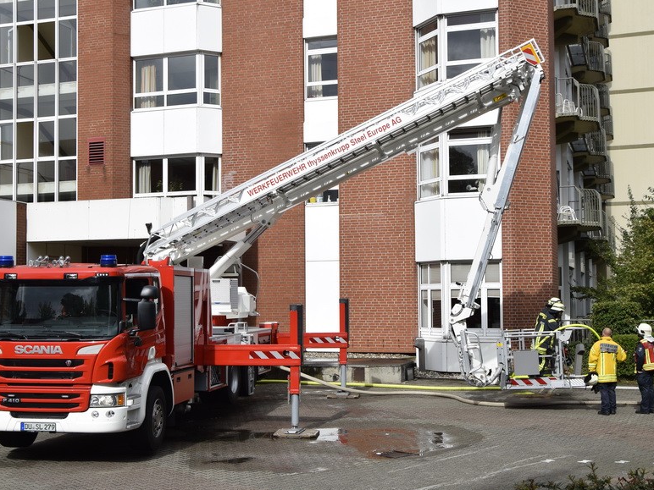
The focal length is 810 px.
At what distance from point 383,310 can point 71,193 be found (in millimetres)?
10115

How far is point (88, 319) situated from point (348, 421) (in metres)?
5.35

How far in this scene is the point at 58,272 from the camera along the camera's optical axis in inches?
422

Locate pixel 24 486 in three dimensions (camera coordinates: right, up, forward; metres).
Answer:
(-3.51, -2.79, 9.29)

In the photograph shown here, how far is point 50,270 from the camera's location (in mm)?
10742

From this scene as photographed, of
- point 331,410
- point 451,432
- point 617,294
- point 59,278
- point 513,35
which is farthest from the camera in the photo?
point 617,294

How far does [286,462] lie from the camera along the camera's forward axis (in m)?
10.6

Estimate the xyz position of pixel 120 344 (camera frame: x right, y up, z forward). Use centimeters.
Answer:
(-268, -130, 1047)

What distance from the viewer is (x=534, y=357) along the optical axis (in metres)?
15.5

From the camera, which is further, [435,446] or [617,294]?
[617,294]

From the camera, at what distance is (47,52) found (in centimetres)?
2509

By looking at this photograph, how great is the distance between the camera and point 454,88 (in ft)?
51.7

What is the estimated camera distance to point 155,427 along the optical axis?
1139cm

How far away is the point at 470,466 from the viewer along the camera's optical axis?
33.3 feet

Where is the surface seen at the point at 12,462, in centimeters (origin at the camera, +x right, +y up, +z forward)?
(-421, -291, 1074)

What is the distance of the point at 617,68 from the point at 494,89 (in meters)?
32.4

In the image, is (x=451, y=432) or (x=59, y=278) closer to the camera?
(x=59, y=278)

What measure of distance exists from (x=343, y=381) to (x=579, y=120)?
11.3 m

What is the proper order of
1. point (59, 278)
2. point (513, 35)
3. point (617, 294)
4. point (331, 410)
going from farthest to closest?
point (617, 294)
point (513, 35)
point (331, 410)
point (59, 278)

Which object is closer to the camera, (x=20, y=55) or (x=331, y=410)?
(x=331, y=410)

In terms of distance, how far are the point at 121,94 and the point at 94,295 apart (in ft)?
48.7

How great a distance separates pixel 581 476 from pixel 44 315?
7024 mm

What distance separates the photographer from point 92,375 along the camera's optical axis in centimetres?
1030
